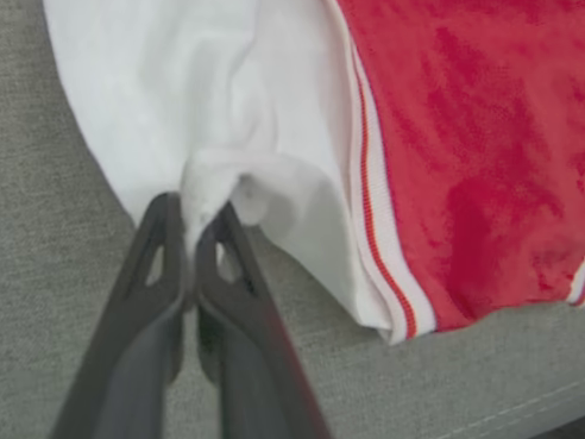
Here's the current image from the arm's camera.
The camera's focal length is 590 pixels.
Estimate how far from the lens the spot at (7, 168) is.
0.144 meters
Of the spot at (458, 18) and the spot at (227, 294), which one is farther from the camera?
The spot at (458, 18)
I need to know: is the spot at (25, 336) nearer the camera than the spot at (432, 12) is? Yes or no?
Yes
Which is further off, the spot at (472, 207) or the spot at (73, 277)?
The spot at (472, 207)
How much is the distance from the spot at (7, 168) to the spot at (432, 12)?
0.149 meters
